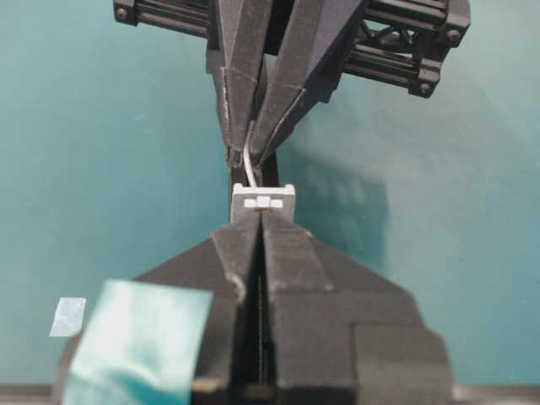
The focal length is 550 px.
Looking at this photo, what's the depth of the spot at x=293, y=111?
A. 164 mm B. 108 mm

A.

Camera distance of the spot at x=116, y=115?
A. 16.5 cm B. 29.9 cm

B.

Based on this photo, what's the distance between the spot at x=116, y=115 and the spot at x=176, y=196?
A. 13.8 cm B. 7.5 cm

B.

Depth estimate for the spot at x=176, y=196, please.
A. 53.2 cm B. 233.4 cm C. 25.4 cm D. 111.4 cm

C.

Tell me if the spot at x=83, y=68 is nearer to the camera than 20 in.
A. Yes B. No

A.

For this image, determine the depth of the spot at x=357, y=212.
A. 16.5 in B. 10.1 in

B.

